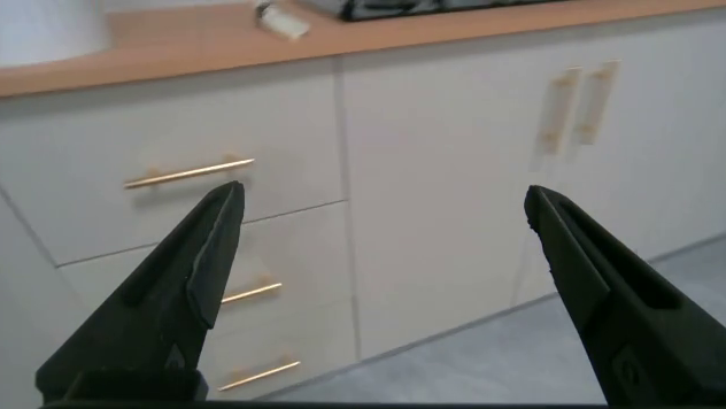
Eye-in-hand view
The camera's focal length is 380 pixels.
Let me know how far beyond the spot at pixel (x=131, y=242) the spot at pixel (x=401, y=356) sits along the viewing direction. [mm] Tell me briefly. It's 456 mm farther away.
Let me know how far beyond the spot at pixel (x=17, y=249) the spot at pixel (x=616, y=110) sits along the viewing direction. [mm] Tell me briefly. It's 263 mm farther away.
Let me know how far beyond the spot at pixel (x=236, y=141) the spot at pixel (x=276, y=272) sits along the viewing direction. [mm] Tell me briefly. It's 143 mm farther away.
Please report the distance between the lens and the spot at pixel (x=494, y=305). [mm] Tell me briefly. Roughly 923 mm.
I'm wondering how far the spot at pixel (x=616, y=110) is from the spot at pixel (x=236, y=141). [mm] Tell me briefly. They're about 681 mm apart.
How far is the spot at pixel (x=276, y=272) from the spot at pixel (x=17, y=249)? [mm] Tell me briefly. ~322 mm
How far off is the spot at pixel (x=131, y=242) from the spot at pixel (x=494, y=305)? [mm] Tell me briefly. Roughly 785 mm in a straight line.
